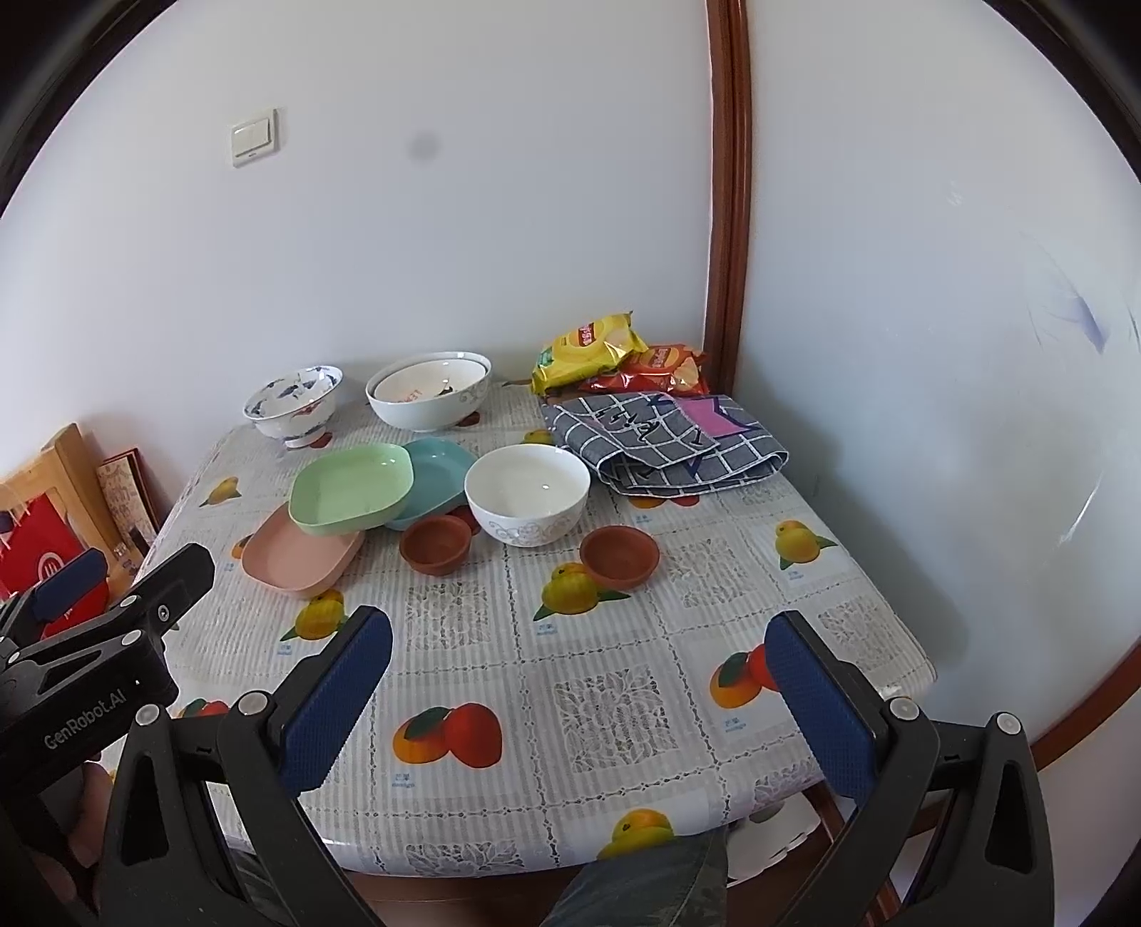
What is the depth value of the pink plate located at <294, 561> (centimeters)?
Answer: 40.2 cm
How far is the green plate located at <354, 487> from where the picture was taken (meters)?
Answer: 0.458 m
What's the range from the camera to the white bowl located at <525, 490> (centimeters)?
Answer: 47.3 cm
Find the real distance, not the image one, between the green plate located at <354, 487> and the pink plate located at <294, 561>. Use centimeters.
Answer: 11.1 cm
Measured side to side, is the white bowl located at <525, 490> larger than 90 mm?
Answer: yes
